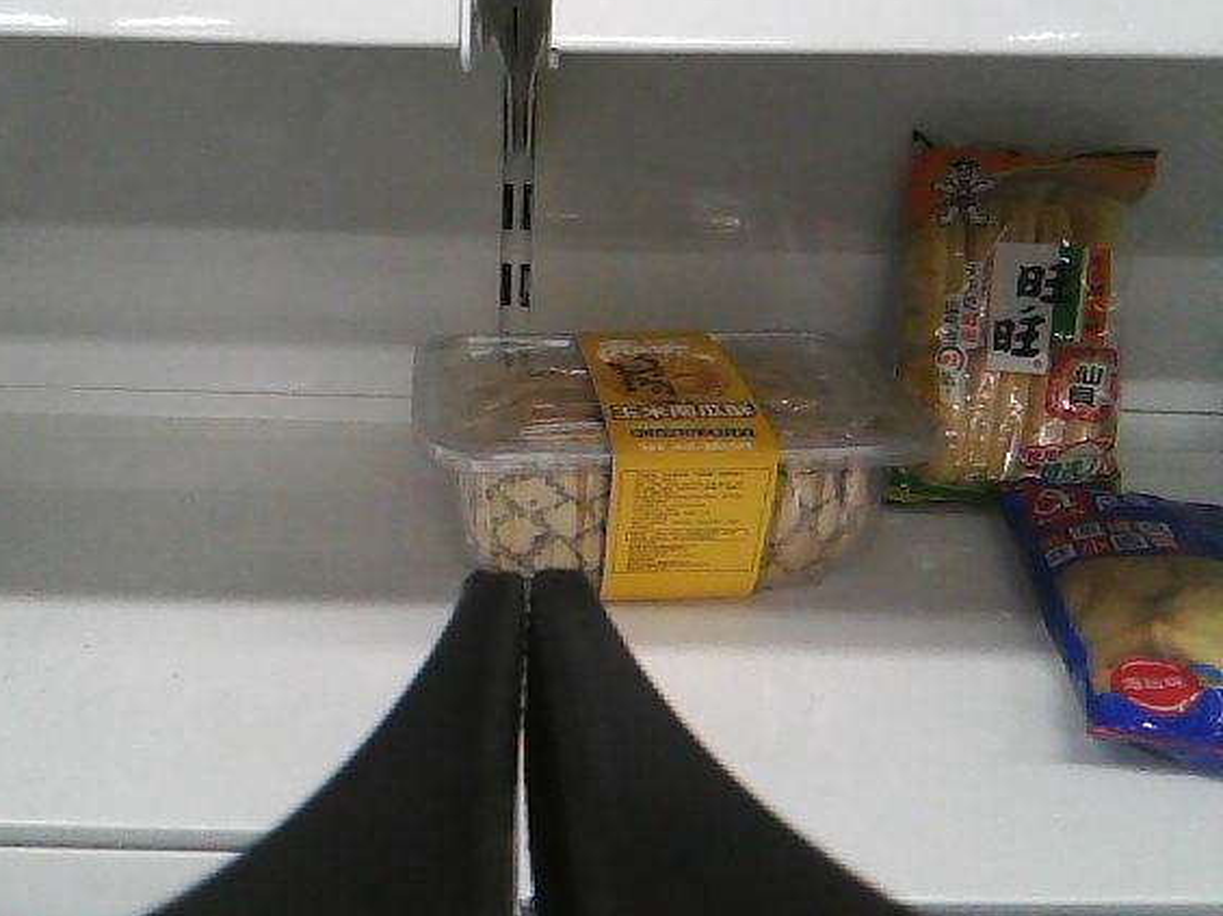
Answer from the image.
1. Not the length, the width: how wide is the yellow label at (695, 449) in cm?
7 cm
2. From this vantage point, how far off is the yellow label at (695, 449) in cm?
46 cm
